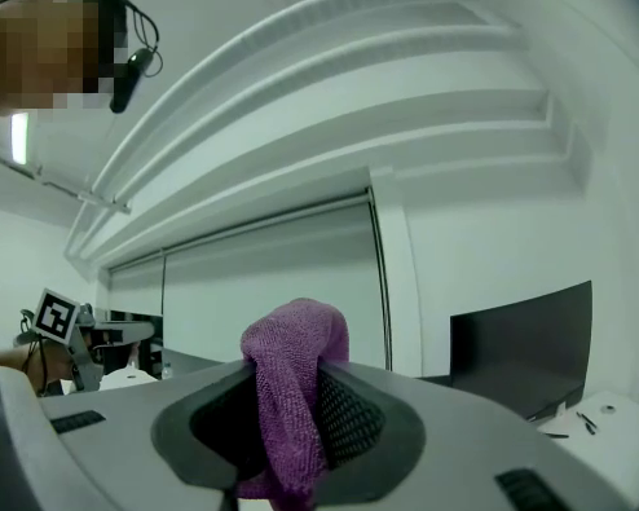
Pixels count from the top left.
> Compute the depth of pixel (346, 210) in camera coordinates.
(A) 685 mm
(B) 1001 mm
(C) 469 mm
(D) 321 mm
(B)
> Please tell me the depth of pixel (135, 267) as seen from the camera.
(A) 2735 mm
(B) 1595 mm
(B)
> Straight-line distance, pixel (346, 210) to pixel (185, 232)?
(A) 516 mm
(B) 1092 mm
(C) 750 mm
(B)
